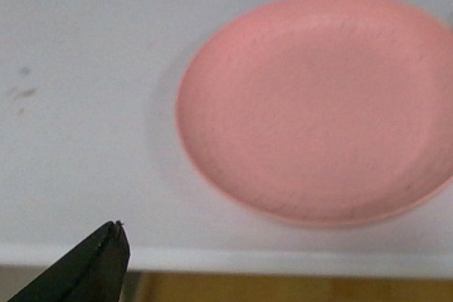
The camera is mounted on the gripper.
Suppose the left side of the image were blacked out. Would the part of the pink plate at (332, 107) be hidden?
no
If you covered the left half of this photo with your hand, would most of the pink plate at (332, 107) still be visible?
yes
